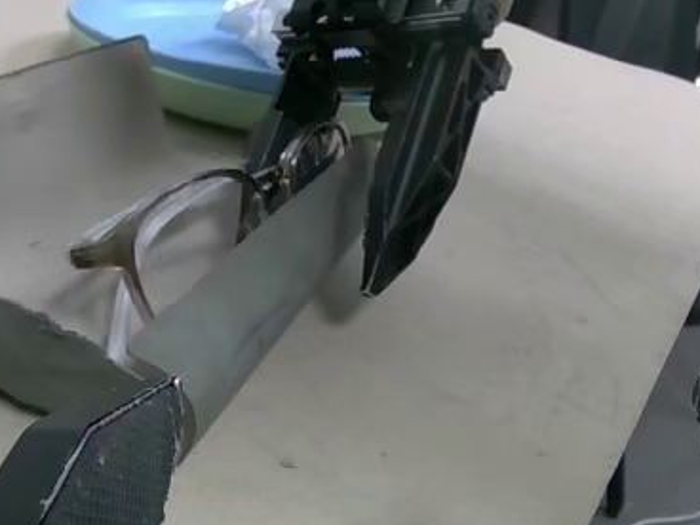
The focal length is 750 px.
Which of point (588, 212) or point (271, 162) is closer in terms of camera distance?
point (271, 162)

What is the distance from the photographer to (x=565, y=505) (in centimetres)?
17.2

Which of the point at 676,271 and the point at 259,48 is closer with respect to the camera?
the point at 676,271

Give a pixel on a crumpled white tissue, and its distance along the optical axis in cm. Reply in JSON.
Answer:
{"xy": [257, 2], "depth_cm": 38.2}

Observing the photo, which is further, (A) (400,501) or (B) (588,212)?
(B) (588,212)

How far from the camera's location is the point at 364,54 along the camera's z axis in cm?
24.2

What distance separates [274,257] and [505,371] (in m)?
0.074

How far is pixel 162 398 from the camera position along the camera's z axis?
0.094m

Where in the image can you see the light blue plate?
[147, 21]

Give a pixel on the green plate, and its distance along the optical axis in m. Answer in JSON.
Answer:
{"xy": [223, 97], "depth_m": 0.315}

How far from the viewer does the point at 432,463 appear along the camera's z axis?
0.176 m

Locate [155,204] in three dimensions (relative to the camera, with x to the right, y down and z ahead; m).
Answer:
(-0.051, -0.015, 0.203)

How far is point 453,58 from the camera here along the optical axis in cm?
21.6

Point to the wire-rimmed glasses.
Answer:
[194,212]

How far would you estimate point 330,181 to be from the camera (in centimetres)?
23.4

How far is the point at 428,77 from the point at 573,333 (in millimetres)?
95

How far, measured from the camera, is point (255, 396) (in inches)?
7.25

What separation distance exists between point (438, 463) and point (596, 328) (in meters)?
0.098

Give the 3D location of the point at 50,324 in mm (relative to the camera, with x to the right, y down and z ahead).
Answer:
(-62, 13, 156)

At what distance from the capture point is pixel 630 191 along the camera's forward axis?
0.377m

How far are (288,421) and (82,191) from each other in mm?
115
